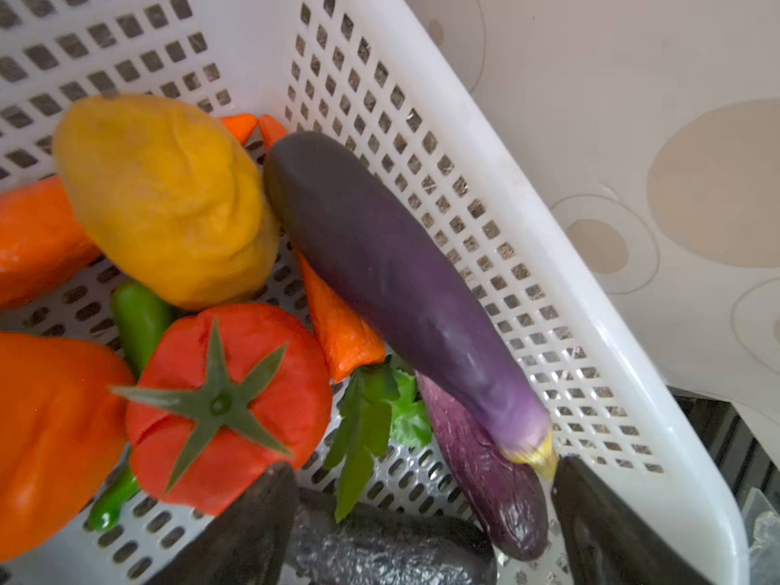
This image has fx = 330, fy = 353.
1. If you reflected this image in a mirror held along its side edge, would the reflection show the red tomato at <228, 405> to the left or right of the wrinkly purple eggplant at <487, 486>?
right
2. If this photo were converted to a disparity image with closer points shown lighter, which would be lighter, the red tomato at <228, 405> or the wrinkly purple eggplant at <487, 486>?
the red tomato
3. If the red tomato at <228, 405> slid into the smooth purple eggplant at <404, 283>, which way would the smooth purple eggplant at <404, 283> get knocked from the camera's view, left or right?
right
